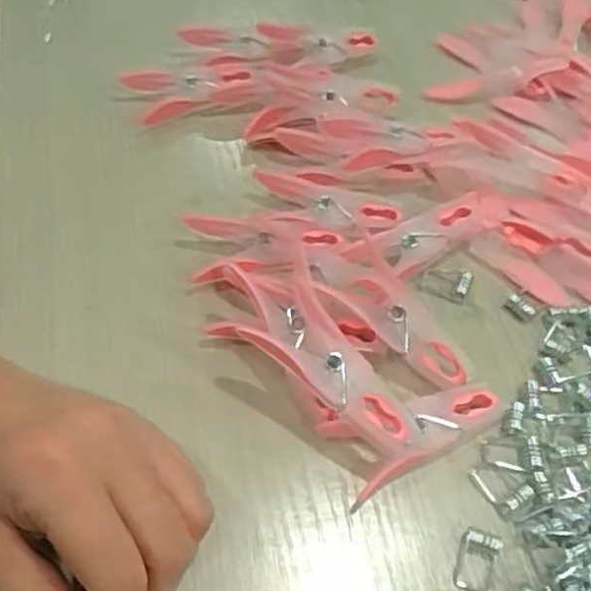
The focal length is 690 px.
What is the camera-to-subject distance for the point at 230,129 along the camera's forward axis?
38.7 centimetres

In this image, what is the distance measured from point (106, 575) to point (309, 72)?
1.009ft

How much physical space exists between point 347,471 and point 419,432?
33 millimetres

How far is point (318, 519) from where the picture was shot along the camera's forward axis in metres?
0.265

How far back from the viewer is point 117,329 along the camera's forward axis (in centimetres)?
30.8

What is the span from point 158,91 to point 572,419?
0.269m

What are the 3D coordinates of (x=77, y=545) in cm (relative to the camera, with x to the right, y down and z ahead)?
(-6.4, 7.3, 19.0)

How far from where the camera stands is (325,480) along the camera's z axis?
0.904 feet

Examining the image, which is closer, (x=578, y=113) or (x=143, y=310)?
(x=143, y=310)

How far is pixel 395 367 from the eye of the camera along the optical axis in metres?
0.309

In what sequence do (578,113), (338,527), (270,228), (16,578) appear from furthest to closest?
(578,113), (270,228), (338,527), (16,578)

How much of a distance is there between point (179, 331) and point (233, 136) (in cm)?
13.0

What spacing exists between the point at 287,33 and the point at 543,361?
23.6 cm

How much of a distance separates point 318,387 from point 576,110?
0.260 meters

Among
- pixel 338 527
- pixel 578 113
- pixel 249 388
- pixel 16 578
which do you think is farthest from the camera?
pixel 578 113

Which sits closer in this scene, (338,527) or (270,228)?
(338,527)

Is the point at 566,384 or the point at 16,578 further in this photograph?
the point at 566,384

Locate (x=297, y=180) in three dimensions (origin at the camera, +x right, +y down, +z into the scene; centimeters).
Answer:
(0.0, -5.8, 35.8)

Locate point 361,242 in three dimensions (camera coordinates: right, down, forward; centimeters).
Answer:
(3.1, -2.5, 33.7)

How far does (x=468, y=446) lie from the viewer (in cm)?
29.5

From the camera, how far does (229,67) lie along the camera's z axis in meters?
0.401

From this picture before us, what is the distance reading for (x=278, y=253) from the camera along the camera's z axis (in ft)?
1.076

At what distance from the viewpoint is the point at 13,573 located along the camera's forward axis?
7.89 inches
